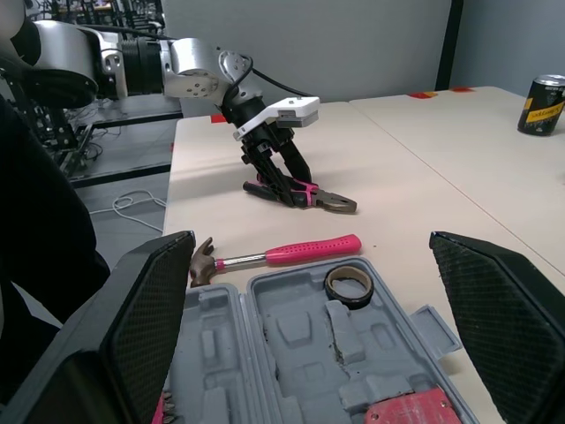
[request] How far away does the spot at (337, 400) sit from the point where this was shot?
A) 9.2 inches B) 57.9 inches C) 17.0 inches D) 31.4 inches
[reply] A) 9.2 inches
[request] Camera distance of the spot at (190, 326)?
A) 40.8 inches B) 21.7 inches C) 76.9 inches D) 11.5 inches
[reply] D) 11.5 inches
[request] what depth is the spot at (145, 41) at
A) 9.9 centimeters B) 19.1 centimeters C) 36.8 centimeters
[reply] C) 36.8 centimeters
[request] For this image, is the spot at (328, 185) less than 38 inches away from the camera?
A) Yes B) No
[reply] A) Yes
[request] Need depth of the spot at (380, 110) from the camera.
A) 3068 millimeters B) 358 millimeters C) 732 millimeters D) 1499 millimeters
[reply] C) 732 millimeters
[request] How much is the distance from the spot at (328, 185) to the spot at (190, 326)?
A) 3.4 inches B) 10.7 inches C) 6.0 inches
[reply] B) 10.7 inches
